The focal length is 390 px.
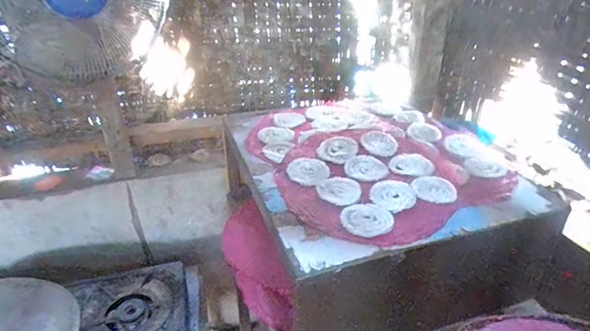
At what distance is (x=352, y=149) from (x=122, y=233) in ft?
2.79

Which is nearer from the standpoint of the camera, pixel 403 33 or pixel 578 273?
pixel 578 273

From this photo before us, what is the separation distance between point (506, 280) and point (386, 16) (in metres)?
0.92

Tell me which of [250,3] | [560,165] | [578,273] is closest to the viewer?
[578,273]

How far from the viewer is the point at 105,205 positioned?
1210mm

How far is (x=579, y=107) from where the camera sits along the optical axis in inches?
34.40

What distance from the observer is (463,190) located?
731 mm

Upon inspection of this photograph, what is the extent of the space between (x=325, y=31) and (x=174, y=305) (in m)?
0.94

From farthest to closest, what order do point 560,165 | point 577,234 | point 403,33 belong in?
point 403,33
point 560,165
point 577,234

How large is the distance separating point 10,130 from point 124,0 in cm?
55.8

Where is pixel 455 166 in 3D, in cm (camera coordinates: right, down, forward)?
(33.0, 0.2, 80.4)

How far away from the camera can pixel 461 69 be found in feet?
4.13

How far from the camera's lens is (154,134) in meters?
1.23

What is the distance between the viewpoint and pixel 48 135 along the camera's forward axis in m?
1.27

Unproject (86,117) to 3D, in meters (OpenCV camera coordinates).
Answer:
(-0.640, -0.147, 1.200)

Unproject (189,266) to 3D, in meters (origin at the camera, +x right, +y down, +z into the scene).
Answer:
(-0.361, 0.346, 1.333)

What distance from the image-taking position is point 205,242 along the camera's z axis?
53.48 inches

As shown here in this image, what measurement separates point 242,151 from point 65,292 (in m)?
0.63

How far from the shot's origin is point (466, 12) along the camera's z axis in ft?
3.88

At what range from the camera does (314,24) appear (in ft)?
4.09

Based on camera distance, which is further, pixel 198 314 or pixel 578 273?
pixel 198 314

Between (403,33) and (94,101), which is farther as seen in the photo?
(403,33)

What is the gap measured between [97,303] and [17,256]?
0.36 meters
